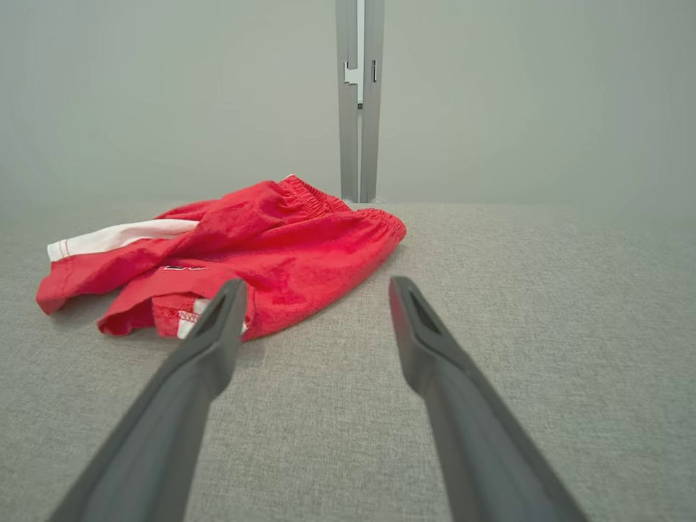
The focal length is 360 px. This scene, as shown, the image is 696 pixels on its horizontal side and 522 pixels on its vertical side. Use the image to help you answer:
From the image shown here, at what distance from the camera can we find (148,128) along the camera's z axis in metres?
0.713

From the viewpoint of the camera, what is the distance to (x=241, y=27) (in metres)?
0.610

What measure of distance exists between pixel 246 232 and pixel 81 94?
27.06 inches

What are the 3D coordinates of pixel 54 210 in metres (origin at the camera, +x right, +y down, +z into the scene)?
(-0.420, -0.073, 0.459)

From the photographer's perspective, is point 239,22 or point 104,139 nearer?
point 239,22

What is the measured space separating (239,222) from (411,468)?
0.717 feet

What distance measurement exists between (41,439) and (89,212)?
1.178 ft

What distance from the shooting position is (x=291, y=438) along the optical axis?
0.640ft

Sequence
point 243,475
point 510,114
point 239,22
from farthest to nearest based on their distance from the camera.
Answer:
point 510,114
point 239,22
point 243,475

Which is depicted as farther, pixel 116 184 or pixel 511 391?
pixel 116 184

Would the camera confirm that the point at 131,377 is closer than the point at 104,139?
Yes

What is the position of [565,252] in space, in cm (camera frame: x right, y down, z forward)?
(20.1, -0.8, 35.3)

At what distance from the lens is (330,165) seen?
0.740m

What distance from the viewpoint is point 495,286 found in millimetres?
306

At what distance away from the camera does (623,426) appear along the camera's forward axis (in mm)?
209

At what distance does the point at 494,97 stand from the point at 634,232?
0.369 m

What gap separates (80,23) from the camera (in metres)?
0.607

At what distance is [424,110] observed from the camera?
67.5cm

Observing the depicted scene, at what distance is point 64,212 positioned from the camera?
17.80 inches

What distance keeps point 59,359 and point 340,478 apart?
0.215 meters

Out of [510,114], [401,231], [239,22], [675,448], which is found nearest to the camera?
[675,448]

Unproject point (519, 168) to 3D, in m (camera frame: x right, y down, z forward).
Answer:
(0.326, -0.177, 0.721)

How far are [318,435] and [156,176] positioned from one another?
769mm
